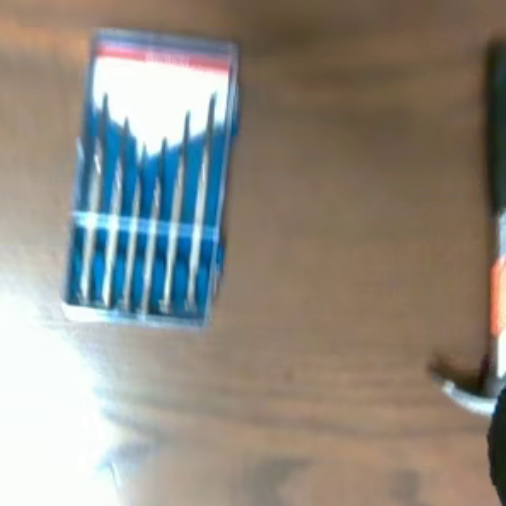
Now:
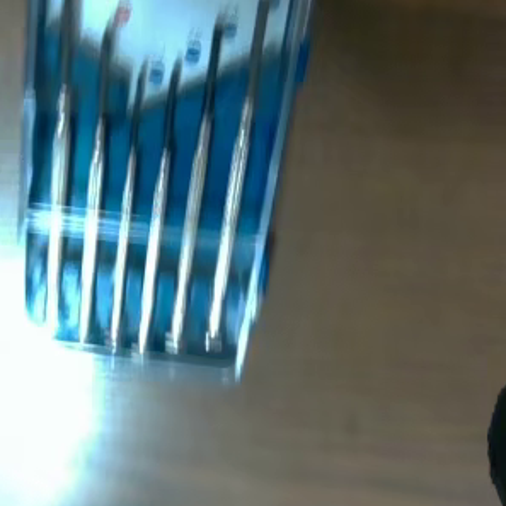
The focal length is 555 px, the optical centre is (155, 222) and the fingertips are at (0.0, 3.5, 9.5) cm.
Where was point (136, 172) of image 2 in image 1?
[141, 194]
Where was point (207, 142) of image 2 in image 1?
[182, 177]
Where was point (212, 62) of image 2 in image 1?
[185, 131]
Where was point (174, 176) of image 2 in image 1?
[164, 197]
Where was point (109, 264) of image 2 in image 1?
[124, 253]
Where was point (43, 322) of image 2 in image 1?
[80, 293]
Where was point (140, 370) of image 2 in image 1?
[143, 328]
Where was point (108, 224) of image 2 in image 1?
[123, 225]
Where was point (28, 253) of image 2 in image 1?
[73, 243]
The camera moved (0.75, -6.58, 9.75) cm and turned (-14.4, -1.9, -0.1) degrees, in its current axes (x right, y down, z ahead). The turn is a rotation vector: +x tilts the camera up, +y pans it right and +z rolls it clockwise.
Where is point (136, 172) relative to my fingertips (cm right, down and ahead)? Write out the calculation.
Match in image 1: (141, 194)
Lens distortion: small
With the camera's turn undone = (141, 194) rotated by (14.4, 1.9, 0.1) degrees = (159, 49)
Disparity in y = 49 - 172 = -123 px
Pixels from centre = 49 - 222 = -173 px
Depth = (focal length * move down - pixels from centre * move ahead) / disparity = (555 * (-6.58) - (-173) * 9.75) / (-123) = (-3651.9 - (-1686.75)) / (-123) = -1965.15 / (-123) = 16.0 cm
Right of the camera = (x - centre x) * depth / focal length = (136 - 155) * 16.0 / 555 = -0.5 cm
Down from the camera = (y - centre y) * depth / focal length = (172 - 222) * 16.0 / 555 = -1.4 cm
Offset = (right, down, depth) - fingertips = (-0.5, -1.4, 16.0) - (0.0, 3.5, 9.5) = (-0.5, -4.9, 6.5) cm
Between the fingers? no
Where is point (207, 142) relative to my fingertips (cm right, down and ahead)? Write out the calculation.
Match in image 1: (182, 177)
Lens distortion: small
With the camera's turn undone = (182, 177) rotated by (14.4, 1.9, 0.1) degrees = (203, 30)
Disparity in y = 30 - 142 = -112 px
Pixels from centre = 30 - 222 = -192 px
Depth = (focal length * move down - pixels from centre * move ahead) / disparity = (555 * (-6.58) - (-192) * 9.75) / (-112) = (-3651.9 - (-1872)) / (-112) = -1779.9 / (-112) = 15.9 cm
Right of the camera = (x - centre x) * depth / focal length = (207 - 155) * 15.9 / 555 = 1.5 cm
Down from the camera = (y - centre y) * depth / focal length = (142 - 222) * 15.9 / 555 = -2.3 cm
Offset = (right, down, depth) - fingertips = (1.5, -2.3, 15.9) - (0.0, 3.5, 9.5) = (1.5, -5.8, 6.4) cm
Between the fingers? no
